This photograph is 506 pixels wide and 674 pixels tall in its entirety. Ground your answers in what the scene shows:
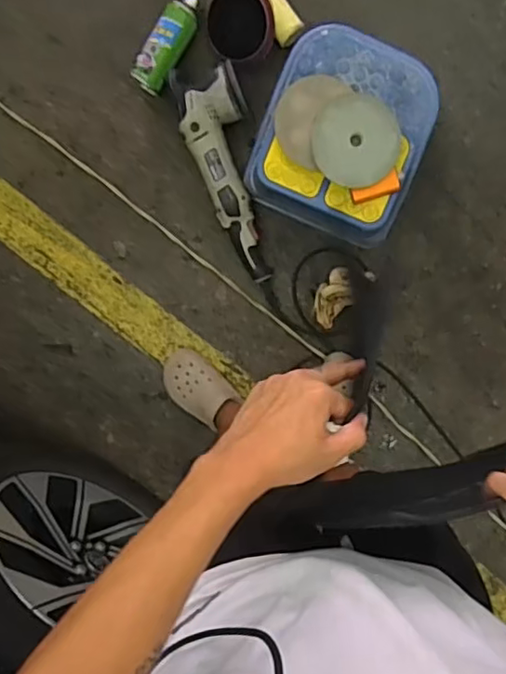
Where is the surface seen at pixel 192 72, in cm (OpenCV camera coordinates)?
(-11.2, -49.9, 120.5)

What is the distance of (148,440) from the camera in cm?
133.5

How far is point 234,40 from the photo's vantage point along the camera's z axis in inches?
48.23

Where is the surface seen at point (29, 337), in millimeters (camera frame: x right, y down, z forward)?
(-475, 4, 1331)

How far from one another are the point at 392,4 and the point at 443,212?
0.408 m

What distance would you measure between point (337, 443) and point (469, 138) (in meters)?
0.966

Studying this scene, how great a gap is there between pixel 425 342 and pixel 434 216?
265 millimetres

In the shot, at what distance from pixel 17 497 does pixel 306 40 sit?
3.147 feet

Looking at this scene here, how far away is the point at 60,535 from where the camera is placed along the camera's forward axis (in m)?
1.059

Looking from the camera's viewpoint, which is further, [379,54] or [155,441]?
[155,441]

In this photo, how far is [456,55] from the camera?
121.0 centimetres

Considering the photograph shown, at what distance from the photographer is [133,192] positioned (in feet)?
4.220

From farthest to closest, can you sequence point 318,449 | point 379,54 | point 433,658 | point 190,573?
point 379,54, point 318,449, point 190,573, point 433,658

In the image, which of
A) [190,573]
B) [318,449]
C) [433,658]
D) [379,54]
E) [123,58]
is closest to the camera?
[433,658]

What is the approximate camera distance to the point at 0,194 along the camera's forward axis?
4.279 feet

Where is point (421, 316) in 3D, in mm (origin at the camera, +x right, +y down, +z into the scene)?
(365, -43, 1281)

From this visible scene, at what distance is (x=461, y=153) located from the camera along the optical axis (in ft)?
4.003

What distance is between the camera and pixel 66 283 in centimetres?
130.8

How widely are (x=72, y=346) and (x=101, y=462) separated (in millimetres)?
277

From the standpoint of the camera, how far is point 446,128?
1.223 meters

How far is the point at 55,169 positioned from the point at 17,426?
0.552 m

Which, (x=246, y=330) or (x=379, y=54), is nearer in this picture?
(x=379, y=54)

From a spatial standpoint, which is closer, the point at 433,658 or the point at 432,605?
the point at 433,658
